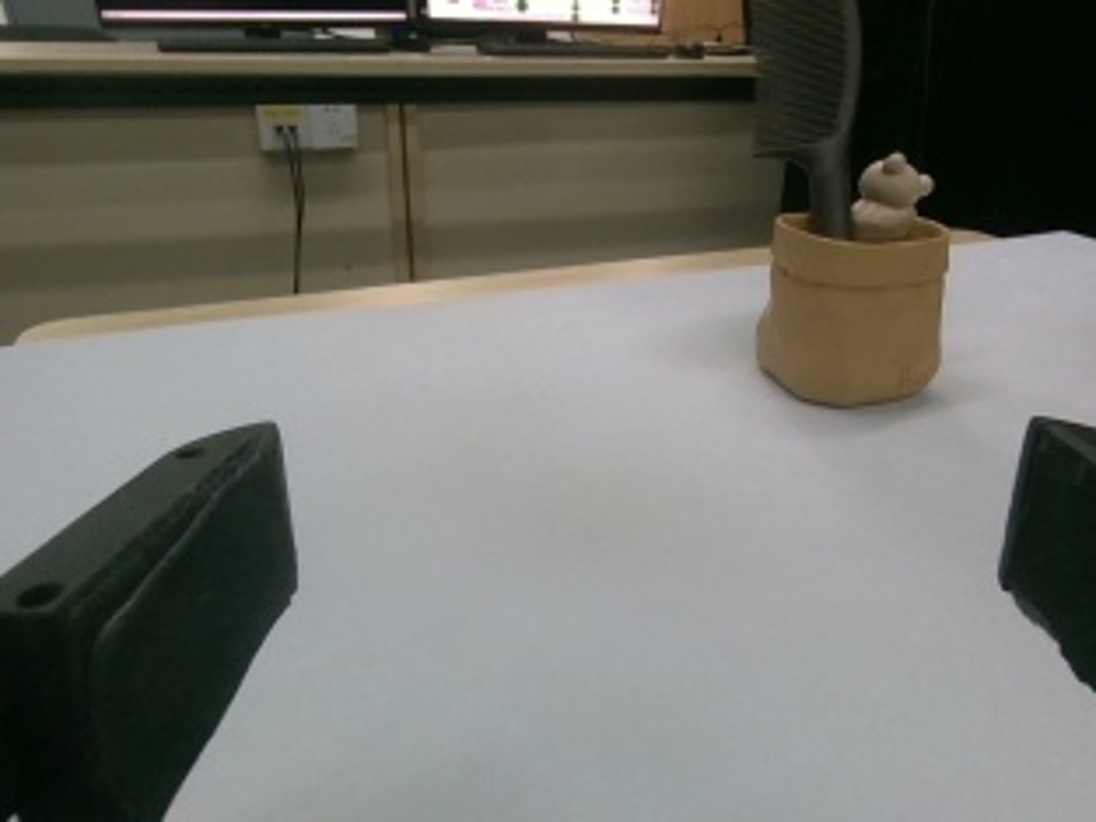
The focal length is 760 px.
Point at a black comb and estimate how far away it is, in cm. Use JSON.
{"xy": [803, 78], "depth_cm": 36.3}
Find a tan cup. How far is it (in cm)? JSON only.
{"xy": [852, 313], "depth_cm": 32.7}
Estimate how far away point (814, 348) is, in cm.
33.9
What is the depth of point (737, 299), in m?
0.48
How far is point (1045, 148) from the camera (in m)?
1.25
